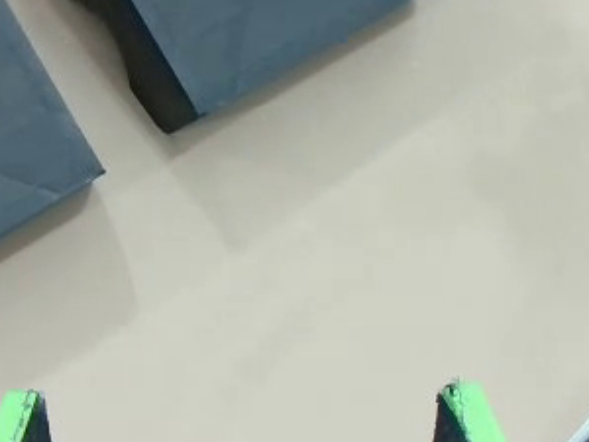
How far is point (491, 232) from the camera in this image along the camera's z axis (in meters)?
0.48

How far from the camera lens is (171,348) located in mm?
403

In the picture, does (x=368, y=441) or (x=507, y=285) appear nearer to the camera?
(x=368, y=441)

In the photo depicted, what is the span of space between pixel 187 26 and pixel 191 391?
8.17 inches

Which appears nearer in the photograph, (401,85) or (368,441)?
(368,441)

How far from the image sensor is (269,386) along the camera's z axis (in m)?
0.41

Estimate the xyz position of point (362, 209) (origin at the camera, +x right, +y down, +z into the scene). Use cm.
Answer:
(4.4, -0.8, 45.6)

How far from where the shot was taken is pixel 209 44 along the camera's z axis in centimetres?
38.2

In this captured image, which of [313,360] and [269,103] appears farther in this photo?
[269,103]

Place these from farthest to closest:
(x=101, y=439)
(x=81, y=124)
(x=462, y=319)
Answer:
(x=462, y=319), (x=81, y=124), (x=101, y=439)

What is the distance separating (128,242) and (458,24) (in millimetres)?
295

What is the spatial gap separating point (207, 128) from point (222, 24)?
0.255ft

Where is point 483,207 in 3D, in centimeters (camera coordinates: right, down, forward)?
(13.2, -0.9, 48.2)

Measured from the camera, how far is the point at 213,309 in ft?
1.36

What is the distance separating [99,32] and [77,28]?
1.5 cm

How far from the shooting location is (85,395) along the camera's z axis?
0.38 metres

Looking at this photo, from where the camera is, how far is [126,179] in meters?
0.42

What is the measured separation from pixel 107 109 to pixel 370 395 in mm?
241

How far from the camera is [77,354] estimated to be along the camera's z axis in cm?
38.7

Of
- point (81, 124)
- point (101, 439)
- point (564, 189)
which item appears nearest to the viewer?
point (101, 439)

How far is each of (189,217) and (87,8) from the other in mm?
156

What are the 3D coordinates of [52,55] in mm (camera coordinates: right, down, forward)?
(-153, -106, 425)

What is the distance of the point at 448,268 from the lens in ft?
1.52
